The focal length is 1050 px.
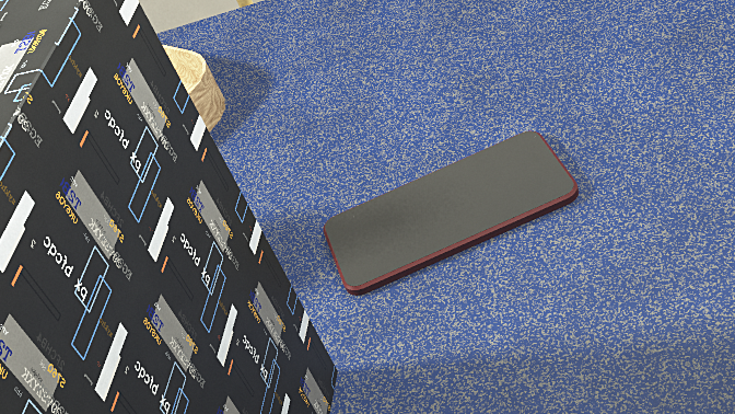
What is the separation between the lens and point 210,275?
482 mm

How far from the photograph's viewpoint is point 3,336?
0.337m

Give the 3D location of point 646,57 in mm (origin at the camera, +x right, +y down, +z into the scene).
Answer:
(194, -104, 742)

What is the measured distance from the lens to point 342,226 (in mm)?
702

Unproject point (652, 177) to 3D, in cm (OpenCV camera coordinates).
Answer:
(17.5, -1.8, 65.5)

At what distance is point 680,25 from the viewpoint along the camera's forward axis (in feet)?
2.479

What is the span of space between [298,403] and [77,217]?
21.0 cm

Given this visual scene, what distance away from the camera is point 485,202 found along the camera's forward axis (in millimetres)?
674

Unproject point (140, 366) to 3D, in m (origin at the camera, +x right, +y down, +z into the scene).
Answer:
(-0.090, 0.063, 0.413)

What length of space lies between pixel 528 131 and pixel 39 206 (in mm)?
414

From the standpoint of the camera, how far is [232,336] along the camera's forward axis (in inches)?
19.46

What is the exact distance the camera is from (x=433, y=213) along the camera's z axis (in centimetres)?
68.2

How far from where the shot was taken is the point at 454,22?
2.799 ft

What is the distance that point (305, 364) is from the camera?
57.5 centimetres
